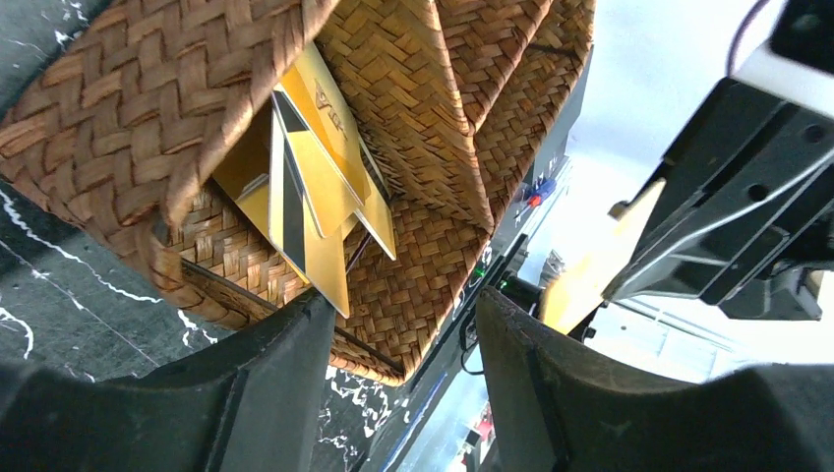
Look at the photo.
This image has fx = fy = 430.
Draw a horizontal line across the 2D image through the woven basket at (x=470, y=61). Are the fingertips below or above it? The fingertips appear below the woven basket at (x=470, y=61) in the 2D image.
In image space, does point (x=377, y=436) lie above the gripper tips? No.
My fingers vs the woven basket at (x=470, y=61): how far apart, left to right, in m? Just about 0.031 metres to the right.
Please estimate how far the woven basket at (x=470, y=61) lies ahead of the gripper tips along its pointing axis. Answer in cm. 11.2 centimetres ahead.
